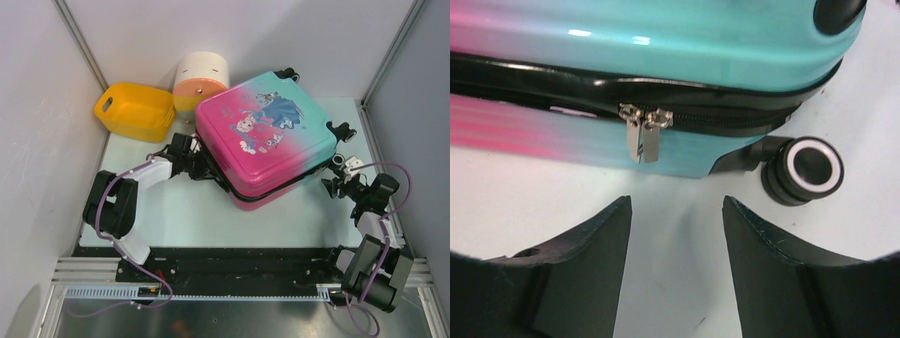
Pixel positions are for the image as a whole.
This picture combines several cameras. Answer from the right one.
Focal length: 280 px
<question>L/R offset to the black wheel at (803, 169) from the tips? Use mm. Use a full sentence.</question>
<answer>Laterally, the black wheel at (803, 169) lies away from the gripper tips by 108 mm right.</answer>
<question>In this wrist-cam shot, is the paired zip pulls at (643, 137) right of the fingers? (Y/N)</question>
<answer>N</answer>
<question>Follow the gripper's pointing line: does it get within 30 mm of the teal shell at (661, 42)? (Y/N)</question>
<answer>N</answer>
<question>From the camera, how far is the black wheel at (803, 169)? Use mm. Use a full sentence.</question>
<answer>From where the picture was taken, the black wheel at (803, 169) is about 234 mm away.</answer>
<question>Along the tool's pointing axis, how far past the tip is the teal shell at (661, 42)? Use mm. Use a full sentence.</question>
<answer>Ignoring sideways offset, the teal shell at (661, 42) is ahead of the fingertips along the gripper's pointing direction by 35 mm.</answer>
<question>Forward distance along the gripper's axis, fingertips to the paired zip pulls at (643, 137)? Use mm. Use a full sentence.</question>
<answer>The along-axis distance from the fingertips to the paired zip pulls at (643, 137) works out to 36 mm.</answer>
